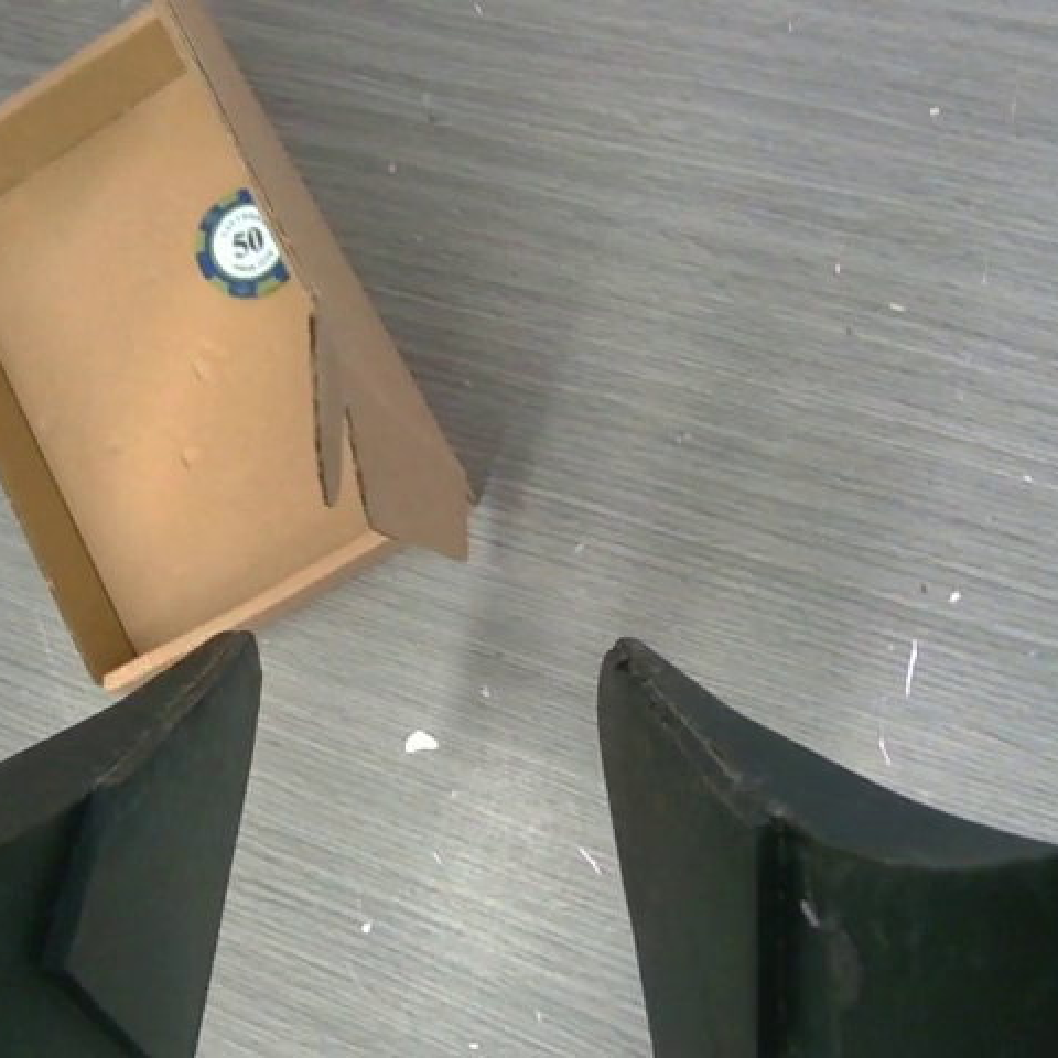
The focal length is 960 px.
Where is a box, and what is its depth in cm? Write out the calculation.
Location: (214, 441)
Endpoints: (42, 80), (292, 605)
Size in the image = √((292 − 42)² + (605 − 80)²) = 581 px
Actual size ≈ 20.3 cm
Distance from the camera = focal length × actual size / size in the image = 960 × 20.3 / 581 = 33.5 cm
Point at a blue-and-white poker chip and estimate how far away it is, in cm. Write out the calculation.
Location: (241, 254)
Endpoints: (214, 207), (259, 296)
Size in the image = √((259 − 214)² + (296 − 207)²) = 100 px
Actual size ≈ 3.7 cm
Distance from the camera = focal length × actual size / size in the image = 960 × 3.7 / 100 = 35.5 cm
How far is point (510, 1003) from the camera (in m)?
0.302
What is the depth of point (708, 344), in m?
0.307
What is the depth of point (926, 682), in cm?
28.6
